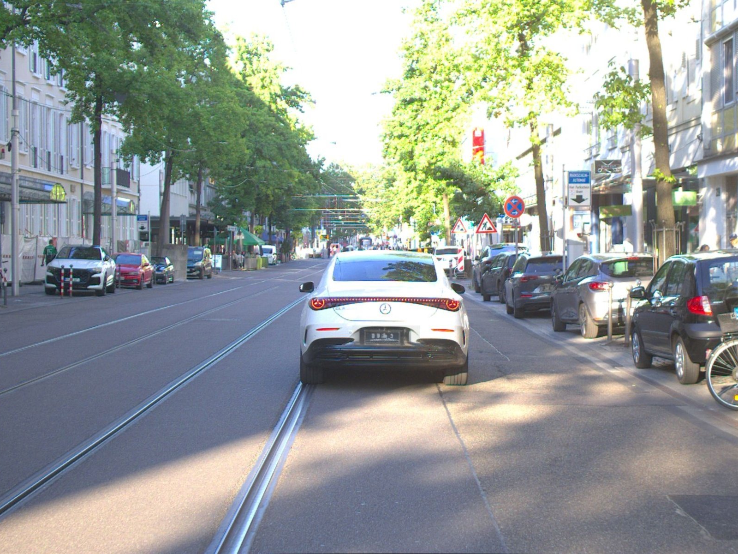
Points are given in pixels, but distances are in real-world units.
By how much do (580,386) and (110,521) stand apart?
9938 millimetres

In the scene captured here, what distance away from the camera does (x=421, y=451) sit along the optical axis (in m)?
11.8

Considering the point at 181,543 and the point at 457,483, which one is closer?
the point at 181,543

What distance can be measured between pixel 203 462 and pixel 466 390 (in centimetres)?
617

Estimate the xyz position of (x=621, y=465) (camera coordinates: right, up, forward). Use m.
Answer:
(1.79, -1.33, 11.18)

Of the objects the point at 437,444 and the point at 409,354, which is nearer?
the point at 437,444

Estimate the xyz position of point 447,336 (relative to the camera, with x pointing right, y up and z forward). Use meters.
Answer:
(0.79, -0.59, 15.96)

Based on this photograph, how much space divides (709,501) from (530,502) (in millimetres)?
1134

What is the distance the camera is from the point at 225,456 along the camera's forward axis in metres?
11.3

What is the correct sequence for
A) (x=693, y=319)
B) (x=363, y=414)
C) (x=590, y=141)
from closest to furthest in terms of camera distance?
(x=363, y=414) < (x=693, y=319) < (x=590, y=141)

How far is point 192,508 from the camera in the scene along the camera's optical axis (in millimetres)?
9091

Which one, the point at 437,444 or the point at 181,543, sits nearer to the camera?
the point at 181,543

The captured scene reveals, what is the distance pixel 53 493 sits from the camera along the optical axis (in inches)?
382

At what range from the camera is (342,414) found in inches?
559

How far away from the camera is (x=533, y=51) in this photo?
140 feet

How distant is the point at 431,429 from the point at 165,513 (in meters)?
4.55

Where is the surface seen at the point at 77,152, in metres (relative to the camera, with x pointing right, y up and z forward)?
(-13.90, 5.89, 75.63)

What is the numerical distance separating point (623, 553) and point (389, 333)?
8071 millimetres

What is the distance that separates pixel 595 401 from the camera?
1607 centimetres

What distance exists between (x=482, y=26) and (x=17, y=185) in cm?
2472

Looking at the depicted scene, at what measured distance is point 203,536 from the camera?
823 cm

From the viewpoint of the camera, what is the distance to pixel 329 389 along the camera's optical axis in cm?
1662

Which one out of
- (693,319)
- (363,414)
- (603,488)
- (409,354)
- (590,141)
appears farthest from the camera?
(590,141)
